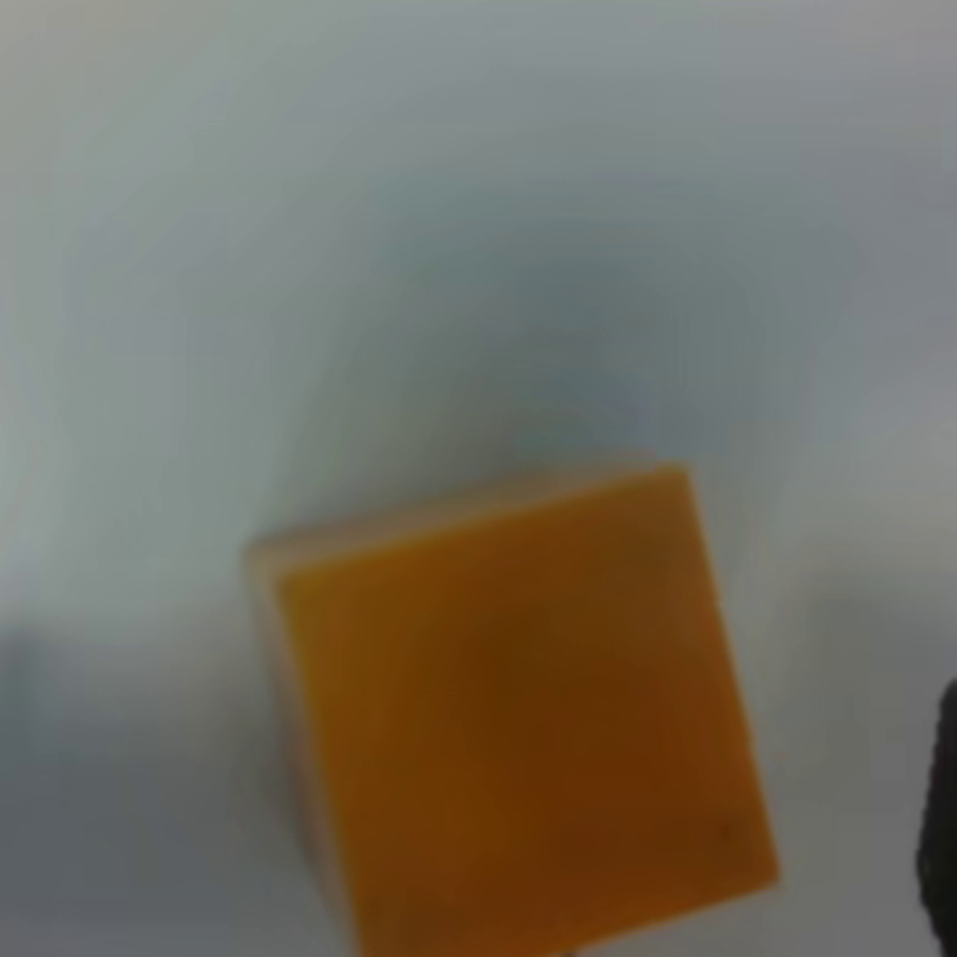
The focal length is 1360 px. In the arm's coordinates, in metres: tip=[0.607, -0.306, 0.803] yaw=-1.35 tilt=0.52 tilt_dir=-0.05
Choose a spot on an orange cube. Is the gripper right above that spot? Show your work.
Orange cube: at (516, 712)
Where the gripper would land: (399, 759)
Gap right in the picture ≈ 0.010 m
Gap up in the picture ≈ 0.004 m
Picture right, in the arm's axes = (cos(yaw), sin(yaw)) = (cos(-1.35), sin(-1.35)) = (0.219, -0.976)
Picture up, in the arm's axes = (-sin(yaw), cos(yaw)) = (0.976, 0.219)
Move = gap right · picture right + gap up · picture up = 0.010 · (0.219, -0.976) + 0.004 · (0.976, 0.219) = (0.006, -0.009) m
Goal = tip + move = (0.607, -0.306) + (0.006, -0.009) = (0.613, -0.315) m
Distance to move = √(0.006² + (-0.009)²) = 0.011 m
Lined up (within 0.02 m)? 0.011 < 0.02, so yes
